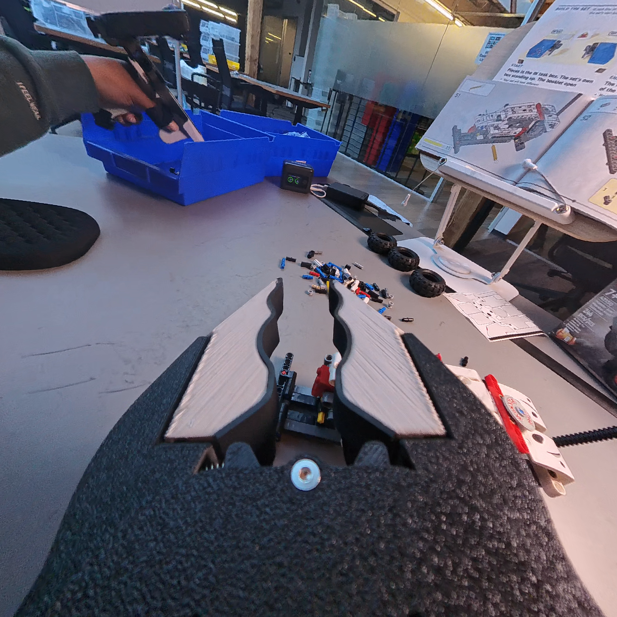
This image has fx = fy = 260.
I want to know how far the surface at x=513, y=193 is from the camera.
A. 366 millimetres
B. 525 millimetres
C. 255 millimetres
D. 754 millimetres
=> A
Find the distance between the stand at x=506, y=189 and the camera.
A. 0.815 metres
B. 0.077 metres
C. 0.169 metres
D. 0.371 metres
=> D
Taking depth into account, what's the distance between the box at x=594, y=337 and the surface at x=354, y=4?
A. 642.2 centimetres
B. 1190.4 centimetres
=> A
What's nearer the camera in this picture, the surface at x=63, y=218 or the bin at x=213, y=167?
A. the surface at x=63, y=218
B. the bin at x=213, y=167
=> A
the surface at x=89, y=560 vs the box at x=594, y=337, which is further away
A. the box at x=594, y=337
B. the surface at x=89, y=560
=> A
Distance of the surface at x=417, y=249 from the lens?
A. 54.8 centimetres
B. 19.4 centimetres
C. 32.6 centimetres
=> A
